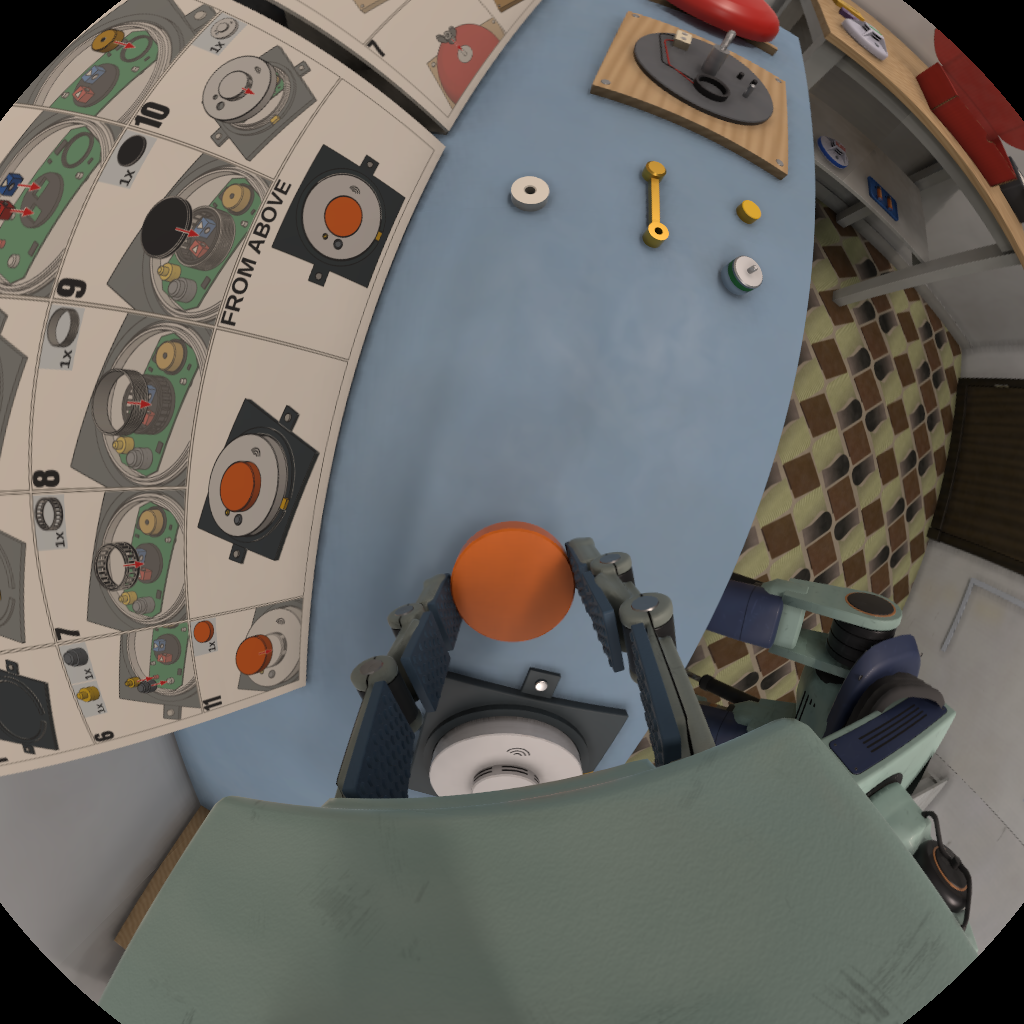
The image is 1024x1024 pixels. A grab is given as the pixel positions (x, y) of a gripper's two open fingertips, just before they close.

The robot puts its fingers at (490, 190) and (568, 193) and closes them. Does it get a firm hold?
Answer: Yes

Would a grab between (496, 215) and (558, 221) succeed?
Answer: No

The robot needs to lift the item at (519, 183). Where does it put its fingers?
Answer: [[495, 194], [564, 199]]

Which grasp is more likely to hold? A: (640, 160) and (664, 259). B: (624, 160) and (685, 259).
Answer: A

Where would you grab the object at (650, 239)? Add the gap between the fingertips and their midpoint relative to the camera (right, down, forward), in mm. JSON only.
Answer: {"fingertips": [[632, 201], [672, 211]], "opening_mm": 29, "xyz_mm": [94, -205, 192]}

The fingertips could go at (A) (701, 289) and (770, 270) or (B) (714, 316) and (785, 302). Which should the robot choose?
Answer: A

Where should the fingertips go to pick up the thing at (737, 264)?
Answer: [[718, 250], [755, 306]]

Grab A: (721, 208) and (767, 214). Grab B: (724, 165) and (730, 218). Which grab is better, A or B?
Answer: A

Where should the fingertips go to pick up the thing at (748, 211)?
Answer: [[728, 195], [763, 233]]

